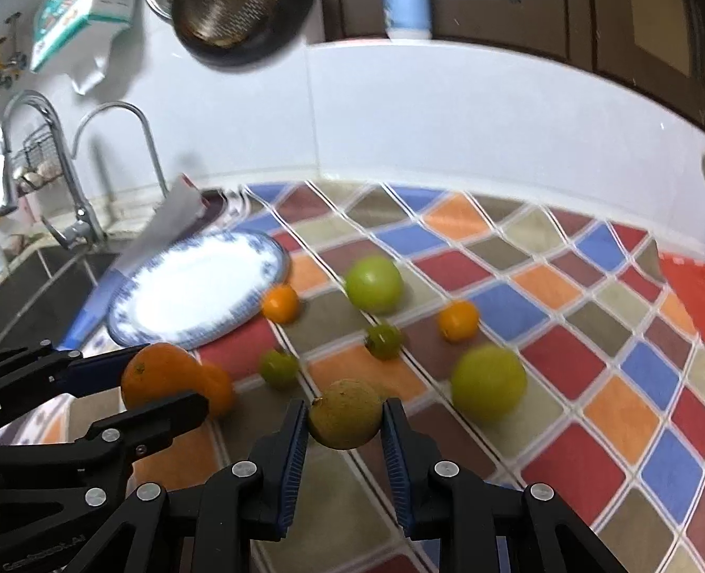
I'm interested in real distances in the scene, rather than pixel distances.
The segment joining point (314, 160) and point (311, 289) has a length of 0.238 m.
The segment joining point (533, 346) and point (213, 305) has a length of 0.304 m.
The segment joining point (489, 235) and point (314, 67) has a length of 0.328 m.
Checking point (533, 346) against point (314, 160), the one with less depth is point (533, 346).
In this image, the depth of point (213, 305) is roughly 0.306 m.
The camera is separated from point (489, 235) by 0.398 m.
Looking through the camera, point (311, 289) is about 0.320 m away.
